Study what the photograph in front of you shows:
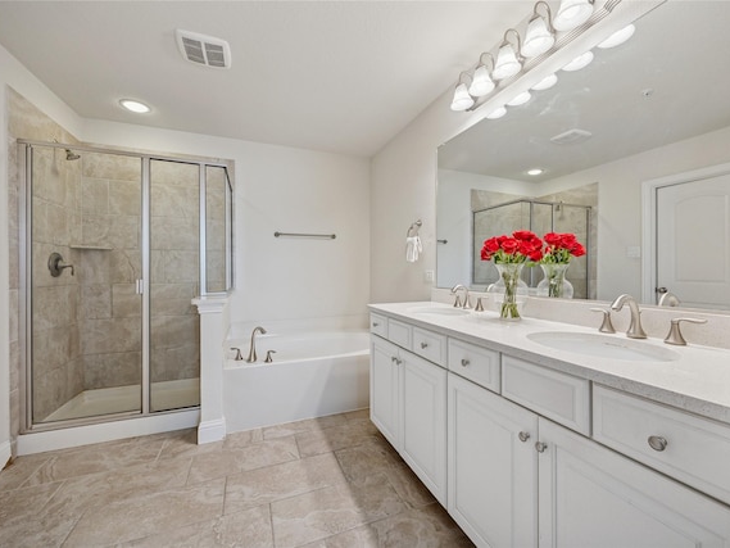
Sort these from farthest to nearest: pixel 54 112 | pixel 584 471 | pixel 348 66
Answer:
pixel 54 112 > pixel 348 66 > pixel 584 471

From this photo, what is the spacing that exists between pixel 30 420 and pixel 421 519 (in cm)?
240

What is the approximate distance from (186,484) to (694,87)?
271 centimetres

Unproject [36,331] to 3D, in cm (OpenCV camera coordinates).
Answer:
(-212, 37, 211)

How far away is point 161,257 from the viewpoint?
252 cm

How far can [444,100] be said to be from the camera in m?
2.24

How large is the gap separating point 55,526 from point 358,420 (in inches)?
62.9

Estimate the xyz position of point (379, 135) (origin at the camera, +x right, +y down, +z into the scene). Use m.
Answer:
(0.14, -1.32, 2.97)

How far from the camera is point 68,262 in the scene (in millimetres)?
2461

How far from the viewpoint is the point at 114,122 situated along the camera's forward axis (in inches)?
109

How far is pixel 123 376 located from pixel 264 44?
2664 mm

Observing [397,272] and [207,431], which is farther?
[397,272]

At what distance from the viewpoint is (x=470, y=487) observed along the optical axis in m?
1.15

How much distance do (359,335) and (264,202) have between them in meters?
1.67

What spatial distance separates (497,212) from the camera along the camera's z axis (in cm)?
181

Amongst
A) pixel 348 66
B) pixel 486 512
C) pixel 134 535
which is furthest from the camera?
pixel 348 66

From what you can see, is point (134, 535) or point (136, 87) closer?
point (134, 535)

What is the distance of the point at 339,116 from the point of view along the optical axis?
2.62 metres

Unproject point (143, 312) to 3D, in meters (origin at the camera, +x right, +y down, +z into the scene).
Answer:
(-1.62, 0.28, 2.35)

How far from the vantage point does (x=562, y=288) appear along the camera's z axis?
1430 millimetres

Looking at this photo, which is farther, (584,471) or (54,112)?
(54,112)

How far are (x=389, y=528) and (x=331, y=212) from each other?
111 inches

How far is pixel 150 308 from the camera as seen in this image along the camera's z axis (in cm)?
236
